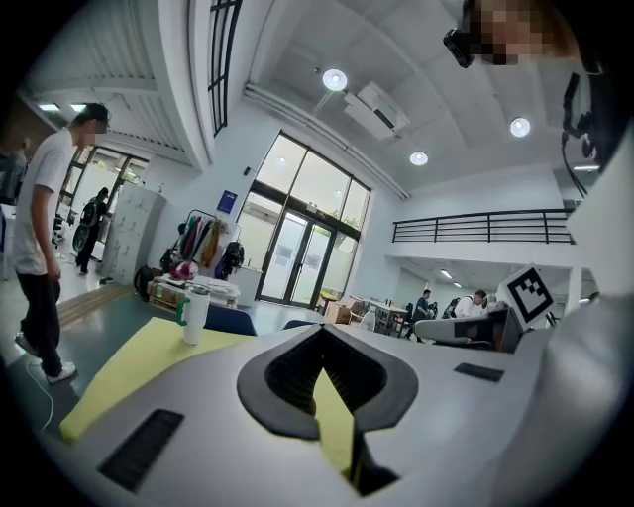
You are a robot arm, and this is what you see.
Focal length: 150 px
Where in the image do you see the white tumbler, and how far from the camera (in metres)?
column 195, row 314, 0.43 m
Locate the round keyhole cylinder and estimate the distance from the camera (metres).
Not in frame.
